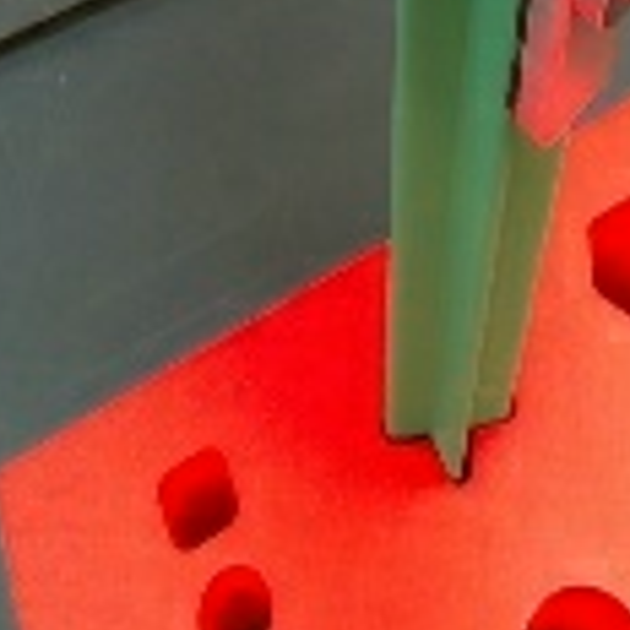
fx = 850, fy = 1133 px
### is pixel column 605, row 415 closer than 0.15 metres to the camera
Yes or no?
No

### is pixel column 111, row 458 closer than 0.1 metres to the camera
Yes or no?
No

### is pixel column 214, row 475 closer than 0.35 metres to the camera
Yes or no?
Yes

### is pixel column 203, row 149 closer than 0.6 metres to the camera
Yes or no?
Yes

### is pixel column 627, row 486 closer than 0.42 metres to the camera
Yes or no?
Yes

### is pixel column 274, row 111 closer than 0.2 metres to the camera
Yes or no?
No

